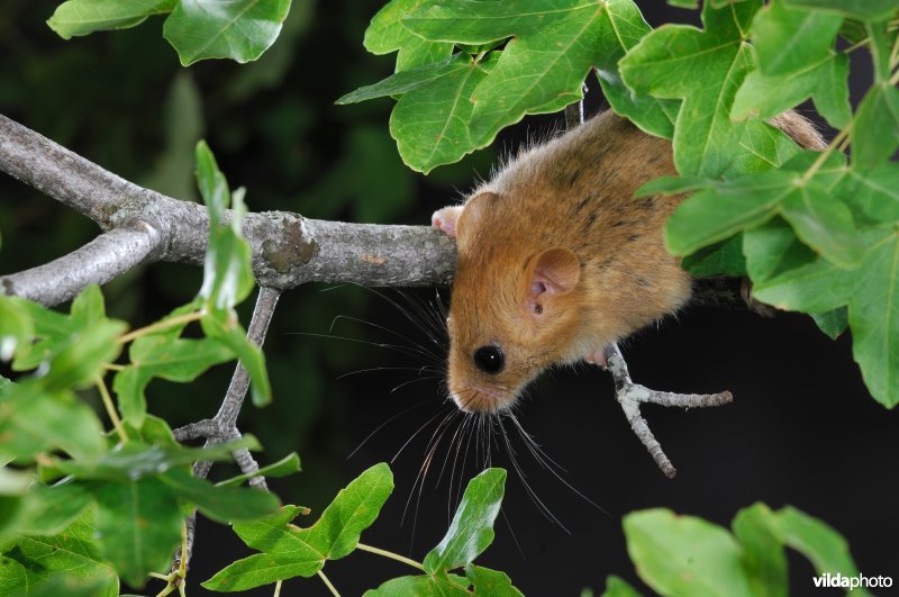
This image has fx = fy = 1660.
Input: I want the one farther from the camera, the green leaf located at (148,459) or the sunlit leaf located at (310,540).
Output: The sunlit leaf is more distant.
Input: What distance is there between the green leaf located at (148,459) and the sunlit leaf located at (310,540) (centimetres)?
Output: Looks like 7.5 centimetres.
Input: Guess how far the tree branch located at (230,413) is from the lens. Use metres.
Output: Around 0.324 metres.
